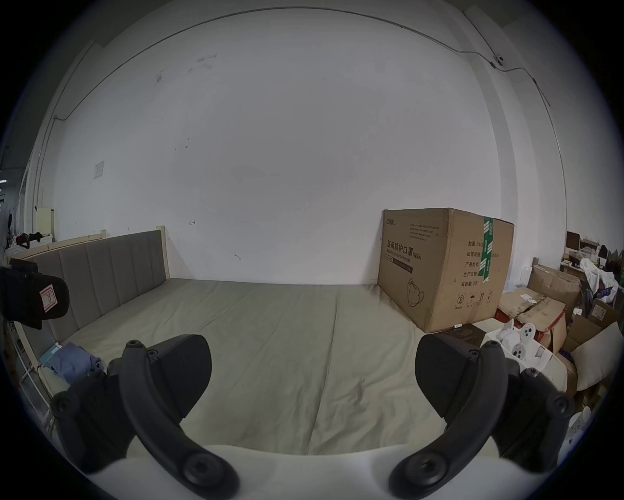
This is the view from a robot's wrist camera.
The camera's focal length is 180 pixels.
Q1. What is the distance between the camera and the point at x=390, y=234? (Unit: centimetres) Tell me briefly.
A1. The depth of the point at x=390, y=234 is 103.7 cm.

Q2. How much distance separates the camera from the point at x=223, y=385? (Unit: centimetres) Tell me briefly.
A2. The depth of the point at x=223, y=385 is 35.8 cm.

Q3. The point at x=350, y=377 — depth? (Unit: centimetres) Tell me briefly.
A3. The point at x=350, y=377 lies at roughly 42.4 cm from the camera.

